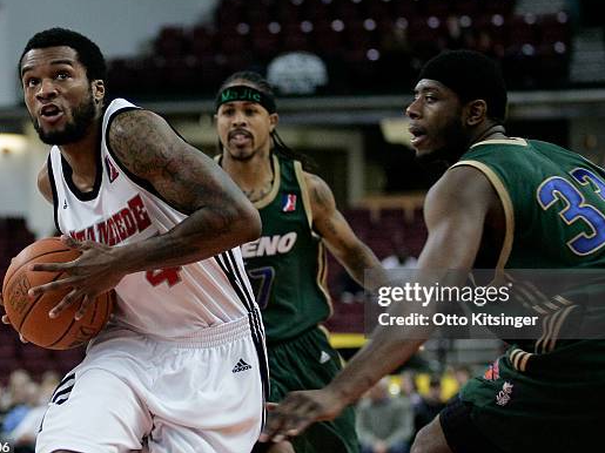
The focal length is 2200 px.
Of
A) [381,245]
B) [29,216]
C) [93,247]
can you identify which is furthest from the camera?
[29,216]

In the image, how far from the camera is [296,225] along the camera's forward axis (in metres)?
10.5

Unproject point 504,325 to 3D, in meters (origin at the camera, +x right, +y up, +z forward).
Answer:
(0.66, -0.32, 7.14)

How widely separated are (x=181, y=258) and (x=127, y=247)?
0.19 metres

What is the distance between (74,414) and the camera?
6.89 meters

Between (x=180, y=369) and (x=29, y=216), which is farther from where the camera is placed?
(x=29, y=216)

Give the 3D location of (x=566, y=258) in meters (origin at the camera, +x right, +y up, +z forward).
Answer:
(0.80, -0.10, 6.69)

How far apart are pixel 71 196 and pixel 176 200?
0.70m

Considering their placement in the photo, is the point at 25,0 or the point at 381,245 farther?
the point at 25,0

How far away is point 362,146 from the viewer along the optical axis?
43.9 meters

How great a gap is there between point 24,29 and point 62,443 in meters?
33.6

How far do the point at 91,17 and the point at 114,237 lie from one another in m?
34.7

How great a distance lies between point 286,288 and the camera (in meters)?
10.3

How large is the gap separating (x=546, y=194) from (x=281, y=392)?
3.45 m

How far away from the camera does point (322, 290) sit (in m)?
10.6

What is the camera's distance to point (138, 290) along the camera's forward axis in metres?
7.43

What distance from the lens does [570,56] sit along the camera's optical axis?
117 ft

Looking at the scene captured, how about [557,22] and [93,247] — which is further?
[557,22]

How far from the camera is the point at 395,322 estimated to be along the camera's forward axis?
6044 millimetres

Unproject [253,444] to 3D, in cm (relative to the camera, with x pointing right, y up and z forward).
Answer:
(-17, -76, 766)

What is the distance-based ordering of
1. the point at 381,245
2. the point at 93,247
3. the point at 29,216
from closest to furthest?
the point at 93,247, the point at 381,245, the point at 29,216

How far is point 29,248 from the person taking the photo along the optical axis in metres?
7.34

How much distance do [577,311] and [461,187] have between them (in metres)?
0.59
